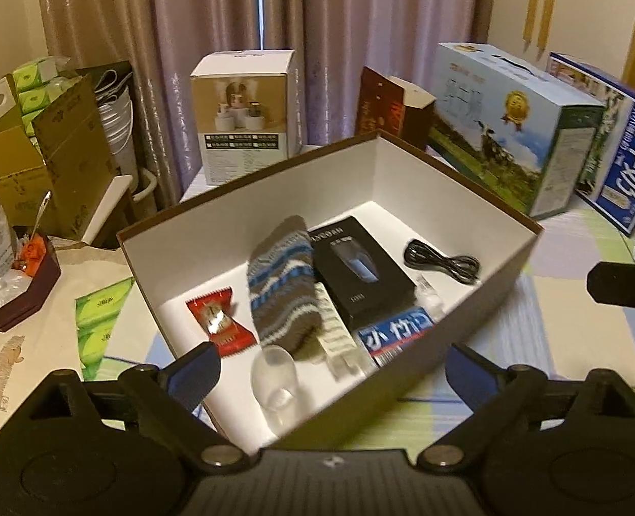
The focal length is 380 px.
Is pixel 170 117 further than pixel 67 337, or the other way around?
pixel 170 117

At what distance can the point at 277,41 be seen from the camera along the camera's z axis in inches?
47.60

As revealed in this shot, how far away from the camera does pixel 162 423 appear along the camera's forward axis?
7.0 cm

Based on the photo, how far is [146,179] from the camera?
1506mm

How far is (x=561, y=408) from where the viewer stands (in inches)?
2.96

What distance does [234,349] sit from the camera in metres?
0.37

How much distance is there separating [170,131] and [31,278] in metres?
0.96

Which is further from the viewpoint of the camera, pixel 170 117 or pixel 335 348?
pixel 170 117

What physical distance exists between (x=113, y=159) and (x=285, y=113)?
1036mm

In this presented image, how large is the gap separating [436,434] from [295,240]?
236mm

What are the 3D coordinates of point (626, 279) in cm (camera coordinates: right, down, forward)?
(13.5, 1.0, 12.6)

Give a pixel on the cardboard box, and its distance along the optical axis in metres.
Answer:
(491, 283), 0.300 metres

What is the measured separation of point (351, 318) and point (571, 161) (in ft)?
1.32

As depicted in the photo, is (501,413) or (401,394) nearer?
(501,413)

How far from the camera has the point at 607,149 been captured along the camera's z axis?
486mm

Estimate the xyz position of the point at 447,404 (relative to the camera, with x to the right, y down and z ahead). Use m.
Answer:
(0.125, 0.142, 0.333)

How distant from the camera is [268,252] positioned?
1.345 feet

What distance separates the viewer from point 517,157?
1.555 feet
